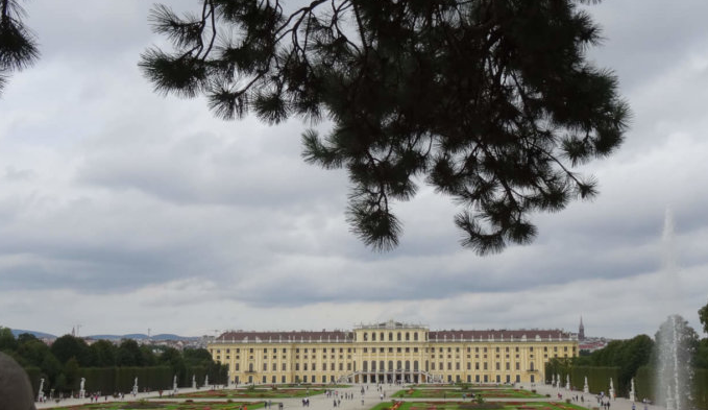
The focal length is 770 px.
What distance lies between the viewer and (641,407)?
1657 inches

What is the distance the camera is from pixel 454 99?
5.81 meters

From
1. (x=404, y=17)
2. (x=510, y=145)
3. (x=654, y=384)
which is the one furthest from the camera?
(x=654, y=384)

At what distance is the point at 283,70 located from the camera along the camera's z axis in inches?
221

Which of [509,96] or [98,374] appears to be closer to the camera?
[509,96]

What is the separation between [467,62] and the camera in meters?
5.45

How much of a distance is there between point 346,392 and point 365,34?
67.2 m

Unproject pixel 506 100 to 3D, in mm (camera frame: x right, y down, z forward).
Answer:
(1169, -799, 5839)

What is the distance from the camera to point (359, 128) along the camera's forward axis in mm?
5622

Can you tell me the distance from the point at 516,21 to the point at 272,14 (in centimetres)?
172

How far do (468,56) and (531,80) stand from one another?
477mm

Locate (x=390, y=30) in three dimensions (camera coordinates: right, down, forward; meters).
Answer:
(0.25, -1.14, 5.07)

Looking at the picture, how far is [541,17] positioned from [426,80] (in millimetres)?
1025

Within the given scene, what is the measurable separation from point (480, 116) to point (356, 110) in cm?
100

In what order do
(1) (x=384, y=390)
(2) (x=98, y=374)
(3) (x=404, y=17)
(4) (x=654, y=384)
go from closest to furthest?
(3) (x=404, y=17), (4) (x=654, y=384), (2) (x=98, y=374), (1) (x=384, y=390)

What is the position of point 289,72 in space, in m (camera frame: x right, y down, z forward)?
(-0.46, -0.96, 5.63)

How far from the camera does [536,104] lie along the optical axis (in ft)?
18.7

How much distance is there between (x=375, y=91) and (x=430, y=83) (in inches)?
15.4

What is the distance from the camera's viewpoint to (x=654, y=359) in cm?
4748

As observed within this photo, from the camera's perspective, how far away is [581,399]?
51.4 m

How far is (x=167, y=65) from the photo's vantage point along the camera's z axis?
197 inches

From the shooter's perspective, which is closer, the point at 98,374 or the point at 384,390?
the point at 98,374
